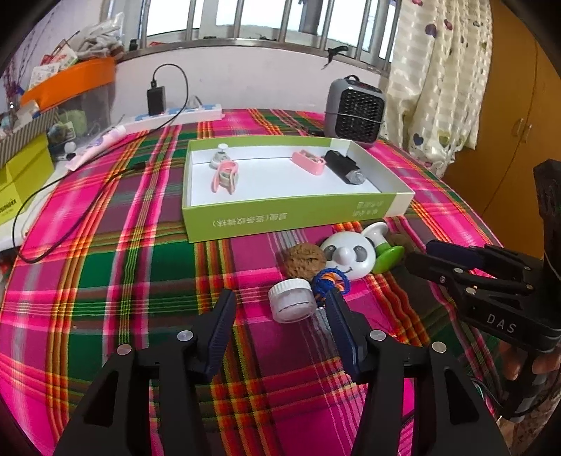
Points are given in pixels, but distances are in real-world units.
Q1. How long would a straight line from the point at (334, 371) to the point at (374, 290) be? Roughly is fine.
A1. about 7 cm

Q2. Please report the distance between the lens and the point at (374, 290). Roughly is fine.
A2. about 16 cm

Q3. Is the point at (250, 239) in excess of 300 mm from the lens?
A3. no

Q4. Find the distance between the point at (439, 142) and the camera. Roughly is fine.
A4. about 65 cm

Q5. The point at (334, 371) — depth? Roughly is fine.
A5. about 11 cm

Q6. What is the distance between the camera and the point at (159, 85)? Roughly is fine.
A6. about 43 cm

